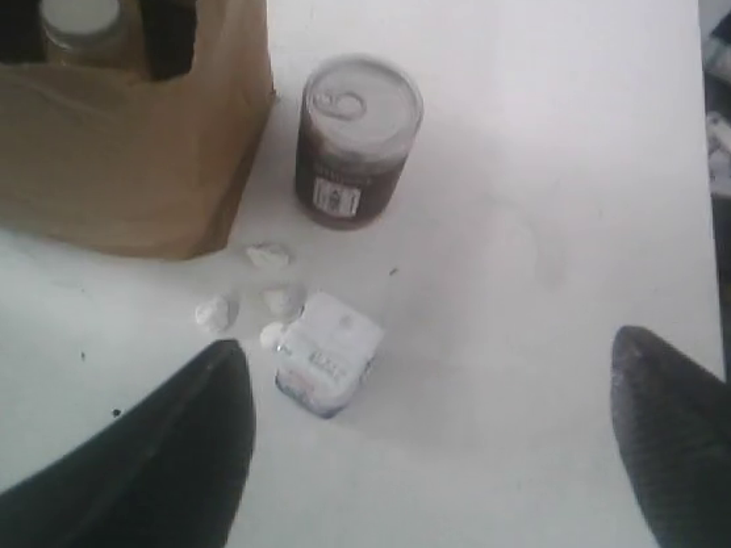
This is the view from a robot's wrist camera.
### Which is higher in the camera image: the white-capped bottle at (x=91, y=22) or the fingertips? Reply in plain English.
The white-capped bottle at (x=91, y=22) is higher in the camera image.

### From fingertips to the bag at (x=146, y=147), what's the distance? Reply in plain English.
Something like 20.2 cm.

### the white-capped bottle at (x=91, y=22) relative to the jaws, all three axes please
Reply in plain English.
It's 16.2 cm to the left, 4.8 cm up and 23.8 cm forward.

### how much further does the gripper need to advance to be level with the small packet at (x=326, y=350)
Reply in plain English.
19.2 cm in the pointing direction.

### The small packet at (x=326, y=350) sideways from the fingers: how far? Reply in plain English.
4.7 cm to the left, roughly.

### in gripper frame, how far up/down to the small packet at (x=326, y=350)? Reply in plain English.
The up/down offset of the small packet at (x=326, y=350) from the tool axis, in gripper coordinates, is 11.2 cm down.

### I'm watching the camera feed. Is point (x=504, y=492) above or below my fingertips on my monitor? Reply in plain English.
In the shot, point (x=504, y=492) is below the fingertips.

